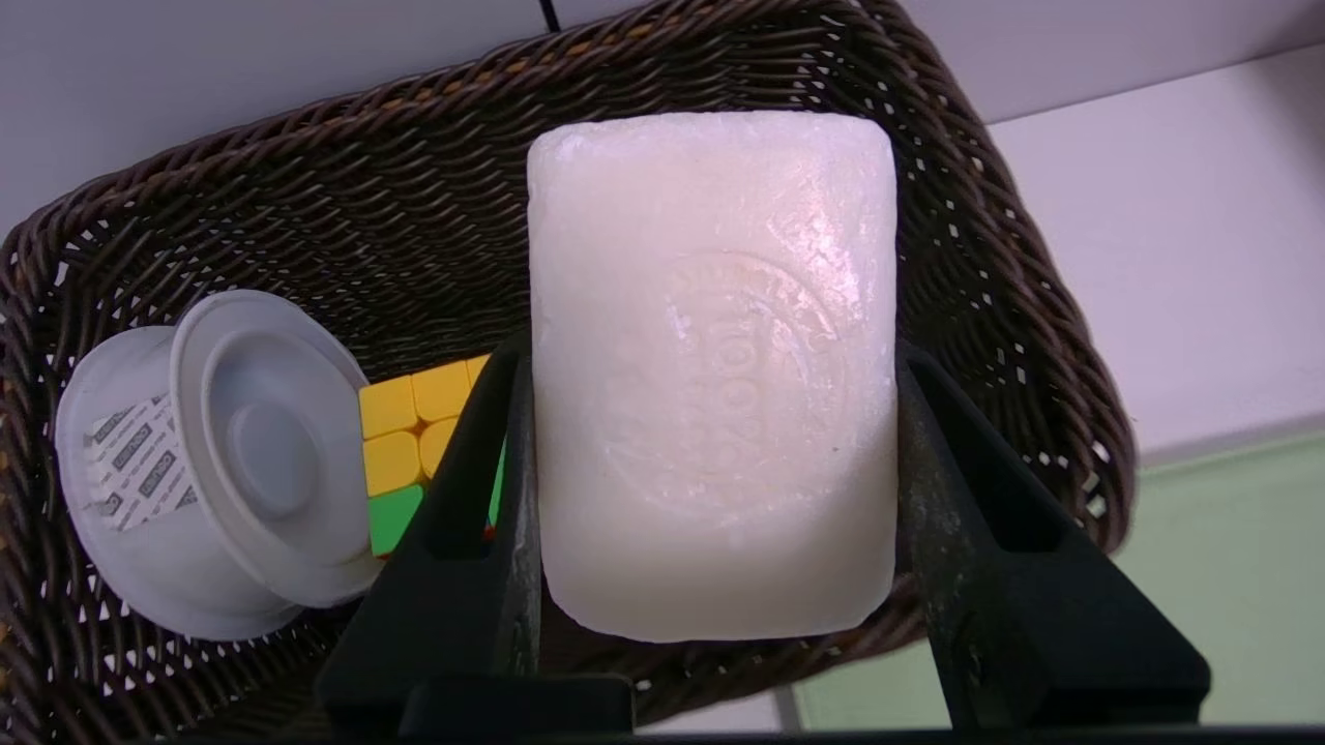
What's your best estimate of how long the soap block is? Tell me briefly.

Estimated 8.8cm.

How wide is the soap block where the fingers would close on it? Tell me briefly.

The soap block: about 6.1cm.

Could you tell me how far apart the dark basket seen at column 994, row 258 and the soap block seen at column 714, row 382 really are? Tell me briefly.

11.3cm

